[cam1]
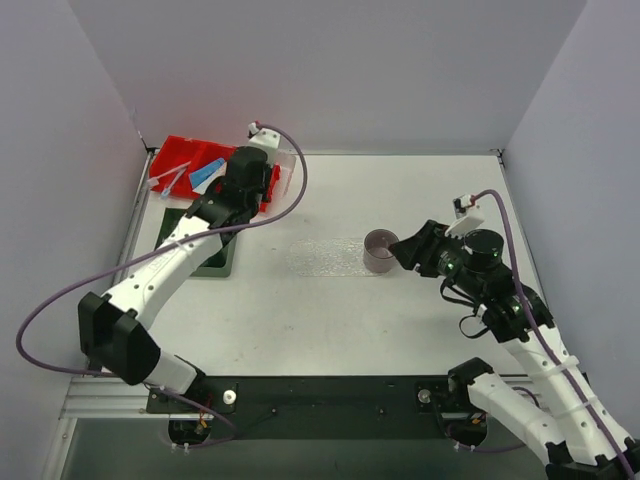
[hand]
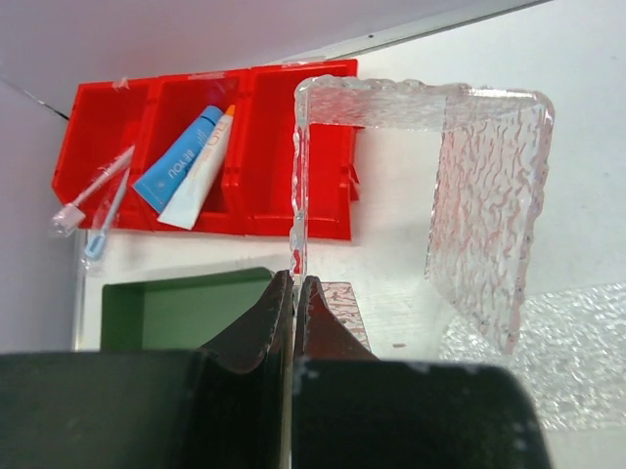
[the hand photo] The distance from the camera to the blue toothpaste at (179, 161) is forty-four centimetres.
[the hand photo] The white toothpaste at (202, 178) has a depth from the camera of forty-three centimetres.
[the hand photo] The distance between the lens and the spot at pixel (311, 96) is thirteen centimetres.
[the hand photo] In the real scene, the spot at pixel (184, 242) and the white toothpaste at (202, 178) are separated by nine centimetres, point to point.
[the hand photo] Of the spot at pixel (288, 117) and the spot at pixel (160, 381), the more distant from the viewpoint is the spot at pixel (288, 117).
